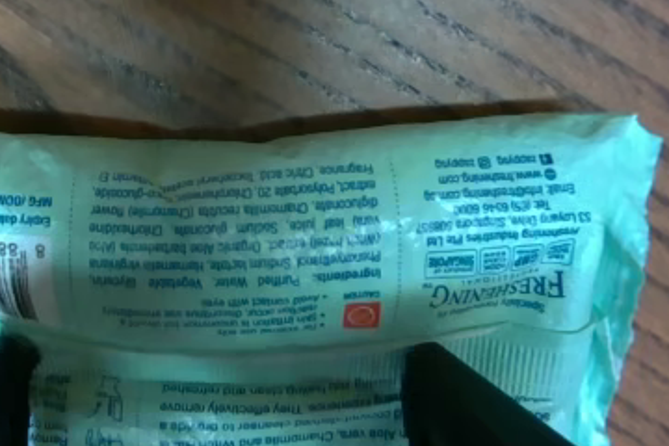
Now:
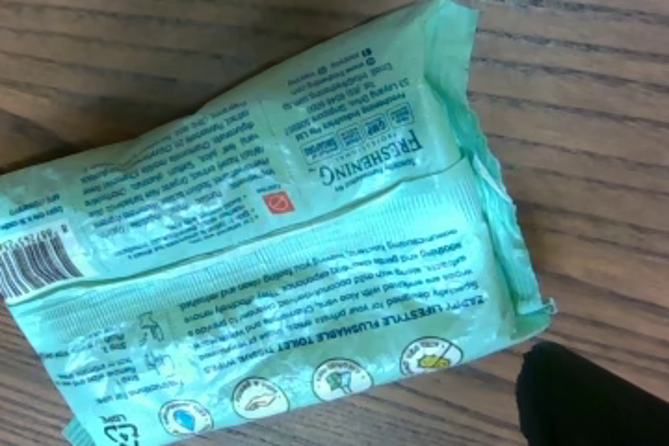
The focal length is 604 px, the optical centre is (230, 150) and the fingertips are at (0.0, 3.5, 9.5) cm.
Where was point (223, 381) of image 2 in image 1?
out of view
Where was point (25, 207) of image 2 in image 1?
out of view
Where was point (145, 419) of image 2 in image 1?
out of view
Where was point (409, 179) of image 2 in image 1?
[526, 325]
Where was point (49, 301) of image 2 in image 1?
out of view
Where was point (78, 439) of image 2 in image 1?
out of view
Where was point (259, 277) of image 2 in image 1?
[283, 385]
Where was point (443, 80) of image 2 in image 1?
[618, 223]
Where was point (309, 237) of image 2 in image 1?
[371, 361]
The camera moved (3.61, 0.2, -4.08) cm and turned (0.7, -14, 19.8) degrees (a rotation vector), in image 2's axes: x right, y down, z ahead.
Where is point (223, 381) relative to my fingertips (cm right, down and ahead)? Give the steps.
Match in image 1: out of view, so can't triangulate
Depth ≈ 13.4 cm
Right of the camera = (x − centre x) × depth ÷ focal length = (223 − 230) × 13.4 ÷ 604 = -0.2 cm
Down from the camera = (y − centre y) × depth ÷ focal length = (381 − 150) × 13.4 ÷ 604 = 5.1 cm
From the fingertips = (right, down, depth) − fingertips = (-0.2, 5.1, 13.4) − (0.0, 3.5, 9.5) = (-0.2, 1.6, 3.9) cm
If I closed now, would that point be between the fingertips? no
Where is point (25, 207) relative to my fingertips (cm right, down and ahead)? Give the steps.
Match in image 1: out of view, so can't triangulate
Depth ≈ 13.1 cm
Right of the camera = (x − centre x) × depth ÷ focal length = (25 − 230) × 13.1 ÷ 604 = -4.4 cm
Down from the camera = (y − centre y) × depth ÷ focal length = (207 − 150) × 13.1 ÷ 604 = 1.2 cm
From the fingertips = (right, down, depth) − fingertips = (-4.4, 1.2, 13.1) − (0.0, 3.5, 9.5) = (-4.4, -2.3, 3.6) cm
If I closed now, would that point be between the fingertips? no
